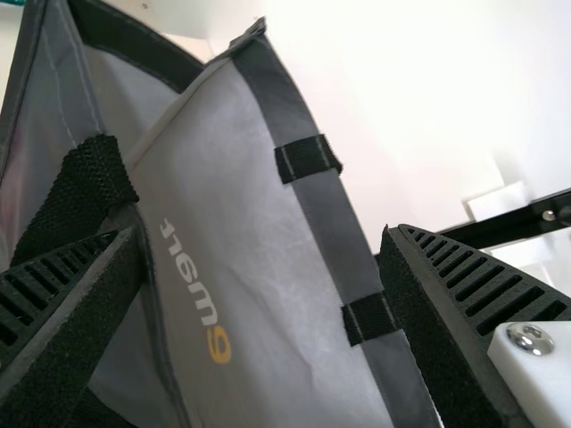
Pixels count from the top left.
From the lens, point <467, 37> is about 44.3 cm away.
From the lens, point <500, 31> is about 41.7 cm away.
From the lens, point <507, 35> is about 41.4 cm away.
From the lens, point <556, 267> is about 42.1 cm away.
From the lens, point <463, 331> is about 6.9 cm away.
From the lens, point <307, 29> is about 60.7 cm away.
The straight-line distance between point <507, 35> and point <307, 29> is 31.6 cm.
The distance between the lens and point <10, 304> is 7.4 cm.
